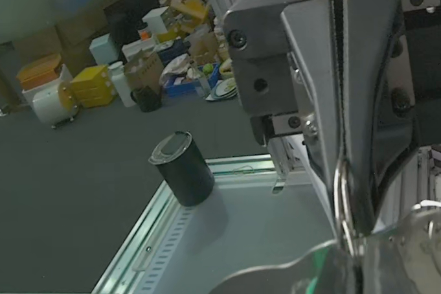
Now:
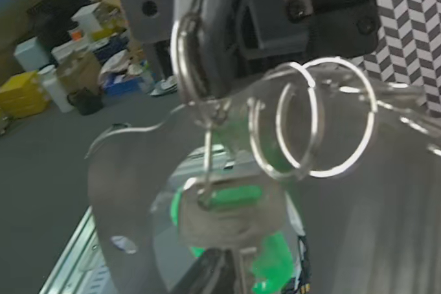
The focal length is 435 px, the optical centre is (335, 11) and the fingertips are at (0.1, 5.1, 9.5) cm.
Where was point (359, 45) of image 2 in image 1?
out of view
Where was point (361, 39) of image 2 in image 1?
out of view
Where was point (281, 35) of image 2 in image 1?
[386, 128]
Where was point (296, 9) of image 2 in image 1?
[401, 102]
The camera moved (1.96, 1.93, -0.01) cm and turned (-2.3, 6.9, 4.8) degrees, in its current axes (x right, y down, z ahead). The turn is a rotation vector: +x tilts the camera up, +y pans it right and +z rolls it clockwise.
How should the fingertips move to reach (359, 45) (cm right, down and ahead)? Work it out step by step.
Match in image 1: out of view, so can't triangulate
Estimated depth ≈ 17.5 cm
Right of the camera = (x - centre x) · depth / focal length = (359 - 335) · 17.5 / 435 = 1.0 cm
Down from the camera = (y - centre y) · depth / focal length = (45 - 11) · 17.5 / 435 = 1.4 cm
From the fingertips = (right, down, depth) - fingertips = (1.0, 1.4, 17.5) - (0.1, 5.1, 9.5) = (0.9, -3.7, 8.0) cm
Would closing now pinch that exact spot? no
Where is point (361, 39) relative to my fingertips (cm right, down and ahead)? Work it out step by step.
Match in image 1: out of view, so can't triangulate
Estimated depth ≈ 17.5 cm
Right of the camera = (x - centre x) · depth / focal length = (361 - 335) · 17.5 / 435 = 1.0 cm
Down from the camera = (y - centre y) · depth / focal length = (39 - 11) · 17.5 / 435 = 1.1 cm
From the fingertips = (right, down, depth) - fingertips = (1.0, 1.1, 17.5) - (0.1, 5.1, 9.5) = (0.9, -4.0, 8.0) cm
Would closing now pinch that exact spot? no
